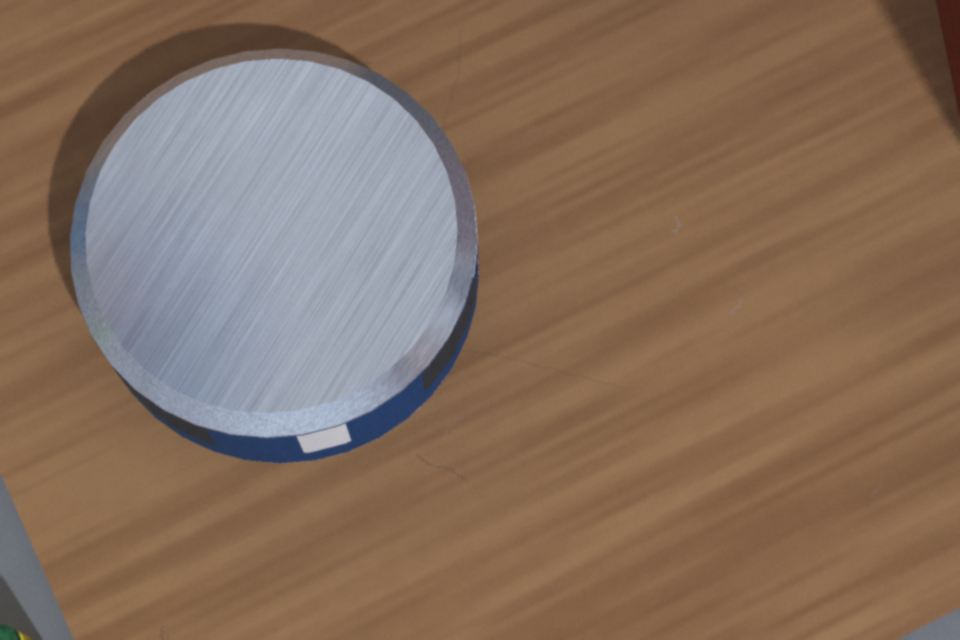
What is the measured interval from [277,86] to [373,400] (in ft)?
0.232

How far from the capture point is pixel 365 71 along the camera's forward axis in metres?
0.436

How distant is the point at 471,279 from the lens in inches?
16.69

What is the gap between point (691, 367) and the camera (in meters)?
0.450

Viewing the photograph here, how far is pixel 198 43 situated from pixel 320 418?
0.107 metres

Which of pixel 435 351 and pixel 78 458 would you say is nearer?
pixel 435 351

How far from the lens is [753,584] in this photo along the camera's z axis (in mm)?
437

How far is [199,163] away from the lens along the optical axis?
427mm

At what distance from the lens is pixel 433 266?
42.1 cm

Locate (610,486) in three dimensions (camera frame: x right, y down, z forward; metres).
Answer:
(0.028, 0.036, 0.443)

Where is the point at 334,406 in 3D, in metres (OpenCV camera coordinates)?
(-0.029, 0.017, 0.414)

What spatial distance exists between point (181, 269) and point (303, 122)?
0.040 meters

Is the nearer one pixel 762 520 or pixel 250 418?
pixel 250 418

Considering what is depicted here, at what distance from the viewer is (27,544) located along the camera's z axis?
444 millimetres

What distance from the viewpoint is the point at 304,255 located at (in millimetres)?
422

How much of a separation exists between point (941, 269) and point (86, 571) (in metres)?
0.199
